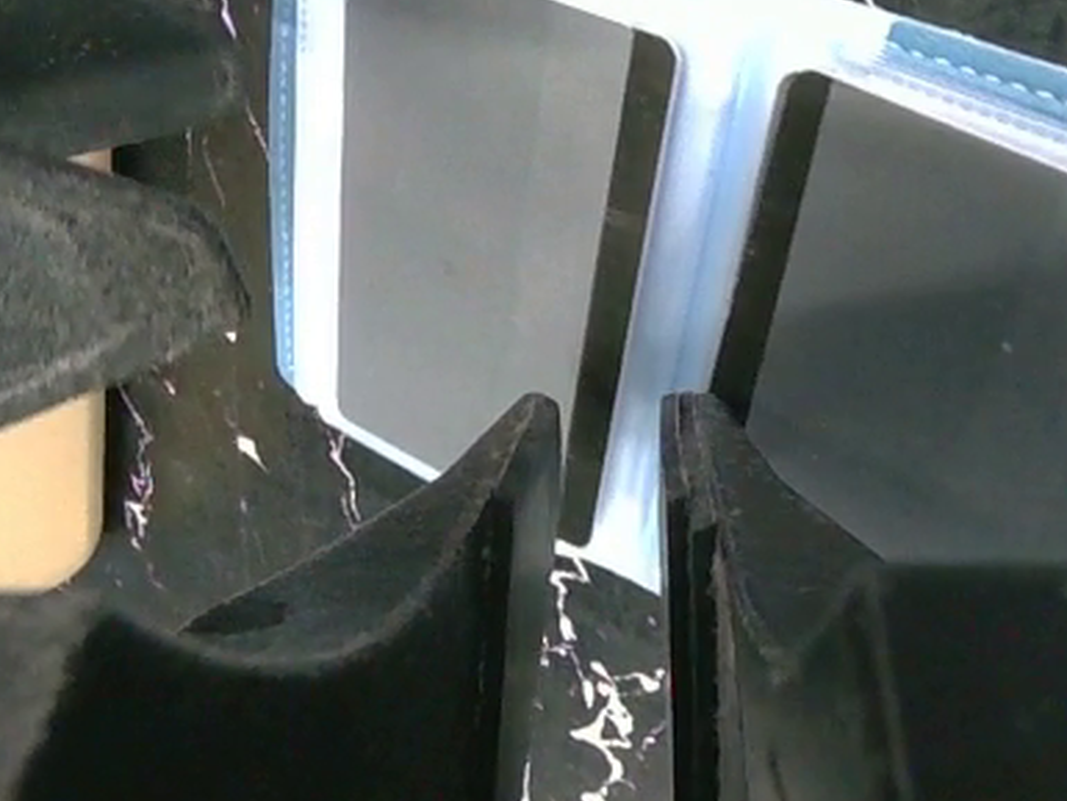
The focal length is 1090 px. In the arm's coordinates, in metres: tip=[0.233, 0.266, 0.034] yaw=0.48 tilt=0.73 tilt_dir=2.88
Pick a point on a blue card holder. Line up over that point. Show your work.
Blue card holder: pixel (600, 167)
Spot straight below the gripper: (656, 374)
Gap right in the picture ≈ -0.010 m
Gap up in the picture ≈ 0.030 m
Picture right, in the arm's axes = (cos(yaw), sin(yaw)) = (cos(0.48), sin(0.48)) = (0.887, 0.462)
Picture up, in the arm's axes = (-sin(yaw), cos(yaw)) = (-0.462, 0.887)
Move = gap right × picture right + gap up × picture up = -0.010 × (0.887, 0.462) + 0.030 × (-0.462, 0.887) = (-0.023, 0.022) m
Goal = tip + move = (0.233, 0.266) + (-0.023, 0.022) = (0.210, 0.288) m
Distance to move = √((-0.023)² + 0.022²) = 0.032 m
Lined up before moving (within 0.02 m)? 0.032 ≥ 0.02, so no
